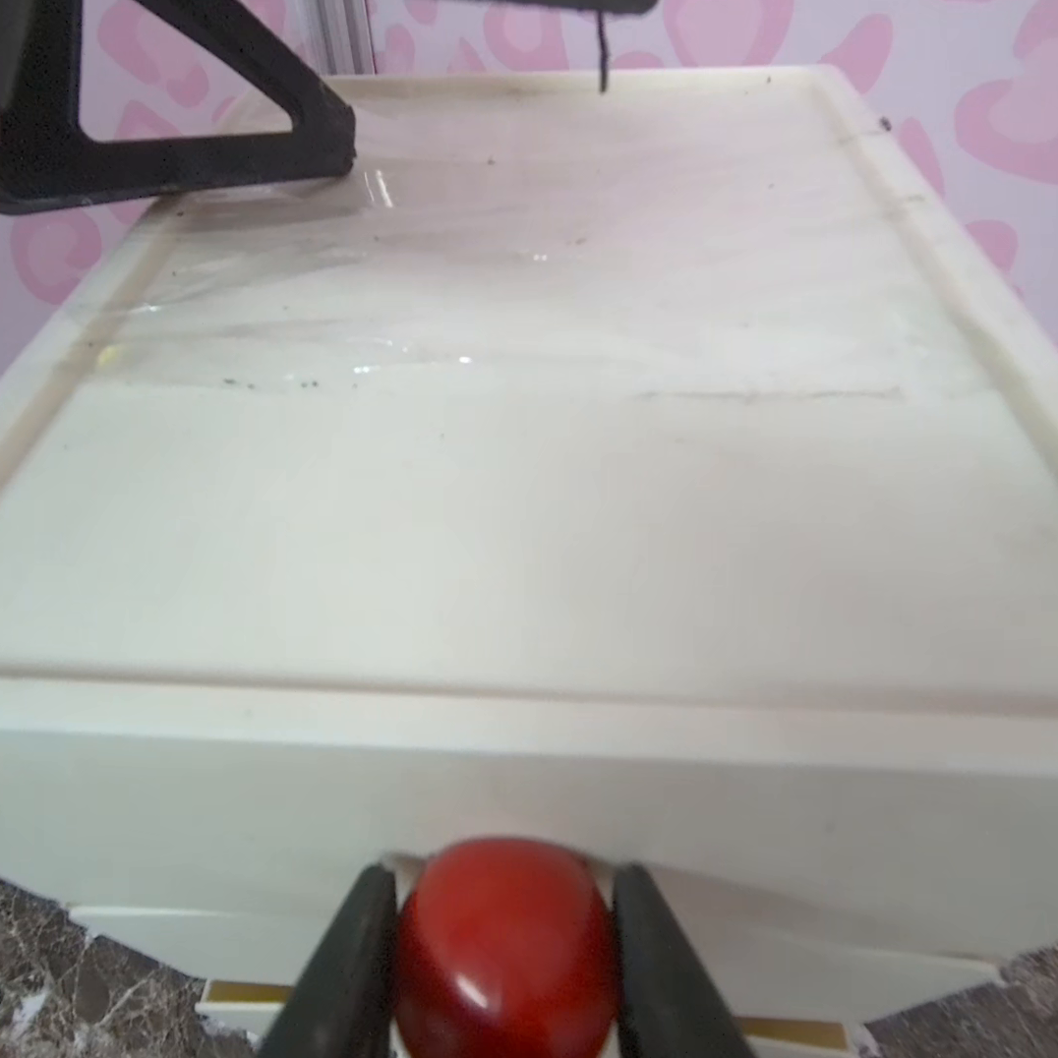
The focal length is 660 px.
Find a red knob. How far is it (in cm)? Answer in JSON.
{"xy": [502, 939], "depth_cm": 7.5}
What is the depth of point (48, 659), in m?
0.083
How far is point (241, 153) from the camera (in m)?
0.156
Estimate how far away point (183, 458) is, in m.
0.106
